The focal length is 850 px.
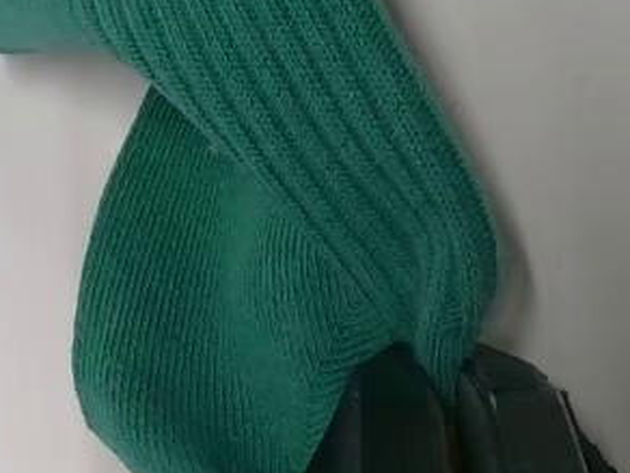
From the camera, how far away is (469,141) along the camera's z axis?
3.85 inches

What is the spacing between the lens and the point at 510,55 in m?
0.099

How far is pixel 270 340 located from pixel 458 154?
31 mm

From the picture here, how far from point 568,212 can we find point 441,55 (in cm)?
2.5

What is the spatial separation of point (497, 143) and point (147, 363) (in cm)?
4.9

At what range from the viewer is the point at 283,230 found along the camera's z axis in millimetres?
101

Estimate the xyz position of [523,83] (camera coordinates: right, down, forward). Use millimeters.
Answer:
(24, -17, 98)

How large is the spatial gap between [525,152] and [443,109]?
1.1 centimetres

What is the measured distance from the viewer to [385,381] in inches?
3.13

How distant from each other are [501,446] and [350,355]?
2.9 cm

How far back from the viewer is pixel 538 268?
9.3 centimetres

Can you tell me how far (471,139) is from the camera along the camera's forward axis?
0.098 m

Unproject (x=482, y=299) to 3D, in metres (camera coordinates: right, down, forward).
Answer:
(0.018, 0.007, 0.090)

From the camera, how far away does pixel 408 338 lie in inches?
3.65

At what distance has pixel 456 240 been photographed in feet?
0.301

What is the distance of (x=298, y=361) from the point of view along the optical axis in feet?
0.324

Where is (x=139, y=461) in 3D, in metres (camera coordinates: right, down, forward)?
(-0.021, 0.027, 0.102)

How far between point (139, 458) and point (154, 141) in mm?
39
